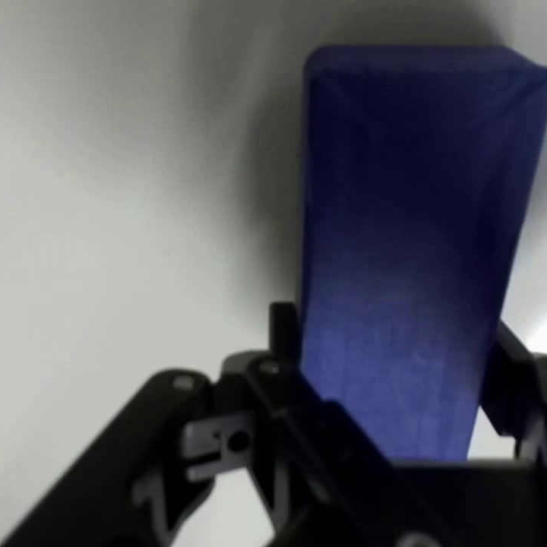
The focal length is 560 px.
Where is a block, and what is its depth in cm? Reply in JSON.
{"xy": [415, 229], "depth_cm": 12.9}
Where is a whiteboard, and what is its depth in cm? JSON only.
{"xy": [14, 265], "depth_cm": 18.2}
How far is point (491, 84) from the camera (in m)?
0.12
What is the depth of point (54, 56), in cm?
15.3
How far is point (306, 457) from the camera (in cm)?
8.9
